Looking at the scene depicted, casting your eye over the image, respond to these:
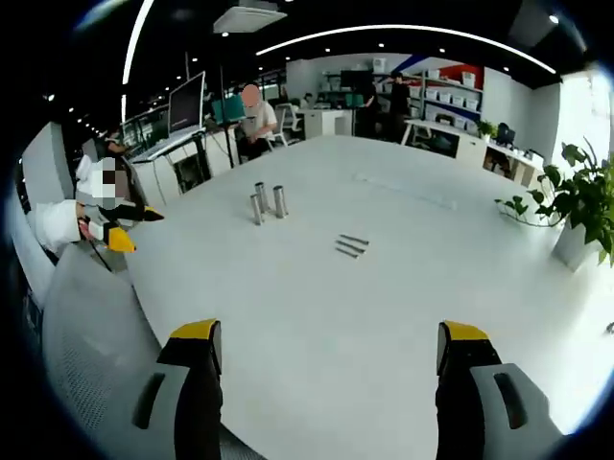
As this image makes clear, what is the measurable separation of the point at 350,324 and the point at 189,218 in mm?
444

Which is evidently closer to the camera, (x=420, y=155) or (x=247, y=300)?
(x=247, y=300)

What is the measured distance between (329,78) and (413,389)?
209.10 inches

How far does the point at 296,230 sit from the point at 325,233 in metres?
0.054

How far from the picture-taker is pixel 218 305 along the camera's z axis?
25.3 centimetres

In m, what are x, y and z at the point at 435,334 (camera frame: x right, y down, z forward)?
(0.144, 0.124, 0.202)

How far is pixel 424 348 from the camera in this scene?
191 mm

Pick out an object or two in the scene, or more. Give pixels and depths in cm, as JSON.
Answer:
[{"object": "metal pins", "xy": [280, 201], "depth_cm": 38.7}, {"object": "cotter pins", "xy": [349, 245], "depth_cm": 33.8}]

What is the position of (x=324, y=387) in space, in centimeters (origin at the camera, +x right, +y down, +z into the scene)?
(0.6, 15.9, 16.9)

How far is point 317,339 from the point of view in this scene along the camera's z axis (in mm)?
215

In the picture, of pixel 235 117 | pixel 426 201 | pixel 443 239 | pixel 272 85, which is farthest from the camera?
pixel 272 85

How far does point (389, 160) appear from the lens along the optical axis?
0.672 meters

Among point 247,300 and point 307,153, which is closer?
point 247,300

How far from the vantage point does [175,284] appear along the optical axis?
0.278 meters

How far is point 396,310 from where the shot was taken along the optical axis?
23.7 cm

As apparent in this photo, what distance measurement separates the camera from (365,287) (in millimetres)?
271

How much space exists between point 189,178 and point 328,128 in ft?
7.899

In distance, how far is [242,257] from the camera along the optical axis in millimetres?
326
